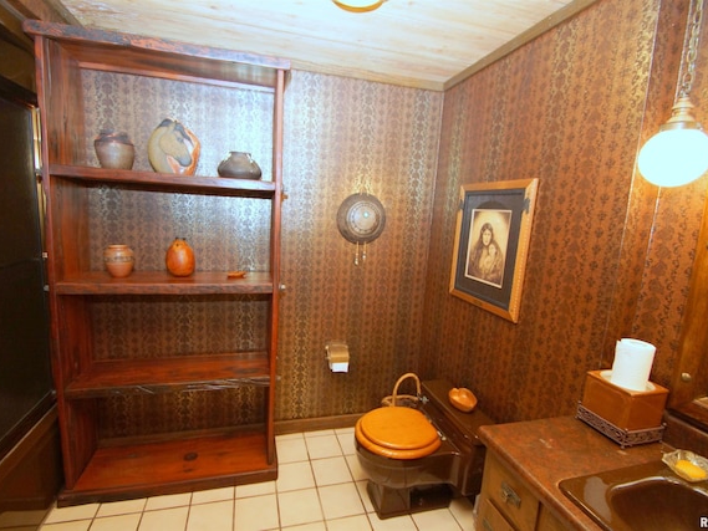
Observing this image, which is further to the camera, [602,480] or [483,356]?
[483,356]

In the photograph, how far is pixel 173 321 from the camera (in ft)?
6.80

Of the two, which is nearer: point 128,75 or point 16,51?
point 16,51

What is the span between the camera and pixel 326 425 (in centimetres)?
247

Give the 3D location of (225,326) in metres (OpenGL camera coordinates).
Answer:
(-0.81, -0.38, -2.16)

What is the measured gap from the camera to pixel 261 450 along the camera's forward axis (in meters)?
2.11

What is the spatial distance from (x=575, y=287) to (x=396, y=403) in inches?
52.0

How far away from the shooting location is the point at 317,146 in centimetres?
217

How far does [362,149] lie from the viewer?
7.42 feet

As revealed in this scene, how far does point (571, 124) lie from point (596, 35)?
1.03 ft

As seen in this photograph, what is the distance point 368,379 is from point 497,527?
1400 millimetres

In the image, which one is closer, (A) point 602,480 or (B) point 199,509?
(A) point 602,480

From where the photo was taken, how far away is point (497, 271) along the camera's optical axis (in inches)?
70.8

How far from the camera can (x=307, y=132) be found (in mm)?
2147

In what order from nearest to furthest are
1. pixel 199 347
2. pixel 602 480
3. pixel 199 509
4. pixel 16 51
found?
pixel 602 480
pixel 16 51
pixel 199 509
pixel 199 347

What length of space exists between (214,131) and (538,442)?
2.12 m

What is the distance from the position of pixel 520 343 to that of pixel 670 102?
3.46 feet

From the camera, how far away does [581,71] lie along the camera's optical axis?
1400 millimetres

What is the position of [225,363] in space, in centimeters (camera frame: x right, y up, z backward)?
(-76, -58, -204)

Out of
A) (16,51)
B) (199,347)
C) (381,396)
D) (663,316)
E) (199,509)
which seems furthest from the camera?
(381,396)

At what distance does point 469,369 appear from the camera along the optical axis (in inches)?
79.4

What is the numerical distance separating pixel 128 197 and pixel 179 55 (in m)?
0.81

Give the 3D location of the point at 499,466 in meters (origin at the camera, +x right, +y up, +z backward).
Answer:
(0.48, -0.67, -1.17)
